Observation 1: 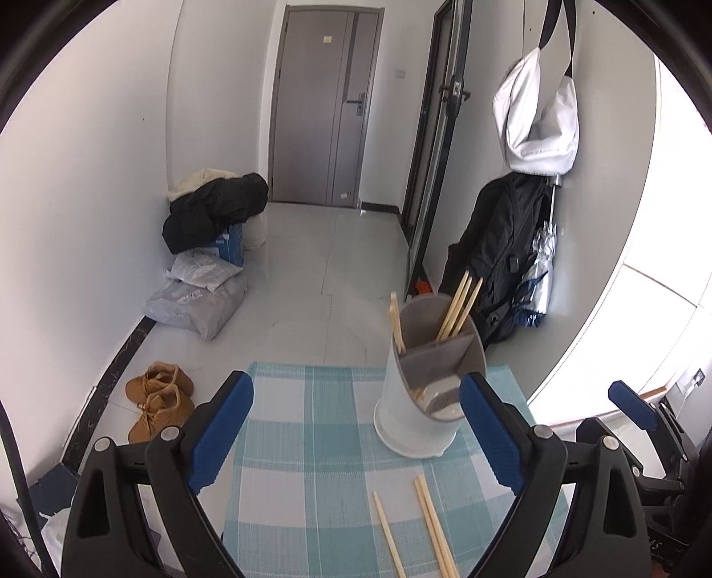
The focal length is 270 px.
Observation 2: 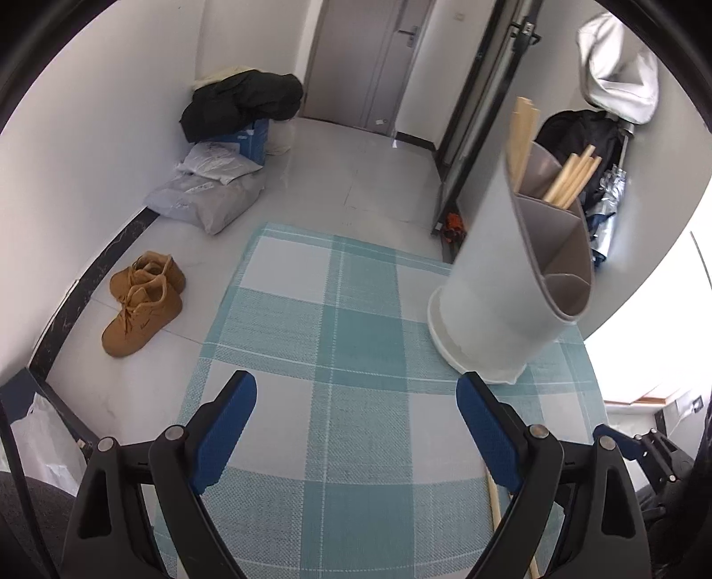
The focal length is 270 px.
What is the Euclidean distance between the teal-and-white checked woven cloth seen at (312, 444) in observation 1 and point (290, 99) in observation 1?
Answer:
Around 2.51 m, point to point.
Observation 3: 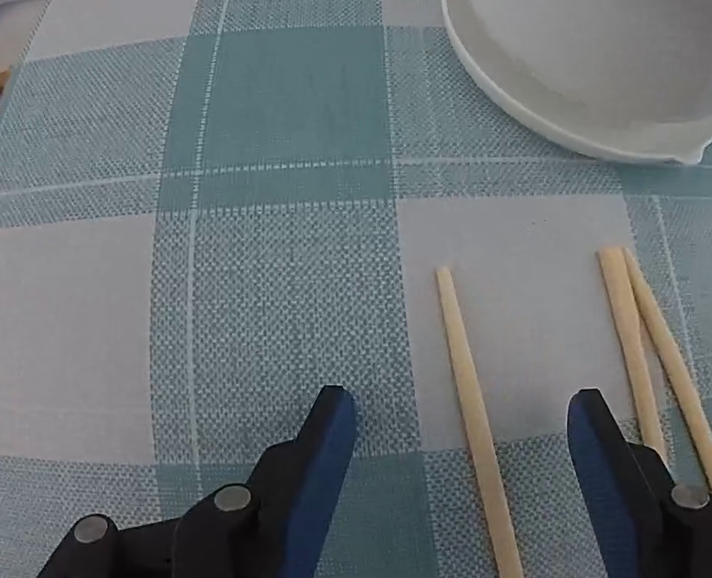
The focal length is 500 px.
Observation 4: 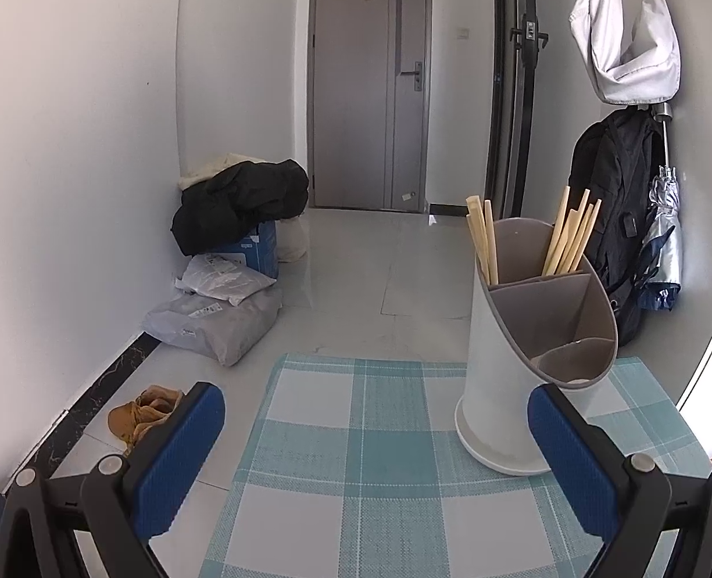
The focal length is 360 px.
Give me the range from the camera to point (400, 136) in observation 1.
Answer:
The camera is 2.03 m from point (400, 136) in observation 1.
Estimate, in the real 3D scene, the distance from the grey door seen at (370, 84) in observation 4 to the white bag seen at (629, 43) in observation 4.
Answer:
Best guess: 2.09 m.
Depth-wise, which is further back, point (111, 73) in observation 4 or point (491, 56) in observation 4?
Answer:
Point (491, 56) in observation 4, it's more distant.
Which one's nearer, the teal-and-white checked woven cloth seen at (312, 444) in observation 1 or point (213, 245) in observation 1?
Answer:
the teal-and-white checked woven cloth seen at (312, 444) in observation 1
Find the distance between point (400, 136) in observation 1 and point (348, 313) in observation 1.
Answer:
About 1.75 m apart.
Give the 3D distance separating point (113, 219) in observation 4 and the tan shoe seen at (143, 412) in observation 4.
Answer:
Best guess: 0.55 m.
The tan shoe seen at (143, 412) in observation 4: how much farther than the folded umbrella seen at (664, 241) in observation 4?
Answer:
Looks like 0.31 m.
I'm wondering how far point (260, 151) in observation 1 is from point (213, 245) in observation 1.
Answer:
It comes to 1.43 m.
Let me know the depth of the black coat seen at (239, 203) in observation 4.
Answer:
Estimated at 1.07 m.
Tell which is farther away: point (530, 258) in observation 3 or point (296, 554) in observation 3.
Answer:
It's point (530, 258) in observation 3.
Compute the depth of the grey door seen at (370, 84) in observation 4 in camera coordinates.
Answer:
2.16 m from the camera.
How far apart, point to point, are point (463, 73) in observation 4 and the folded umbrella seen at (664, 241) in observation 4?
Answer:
~2.14 m
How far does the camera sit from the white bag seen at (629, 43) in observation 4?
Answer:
Somewhere near 0.35 m.
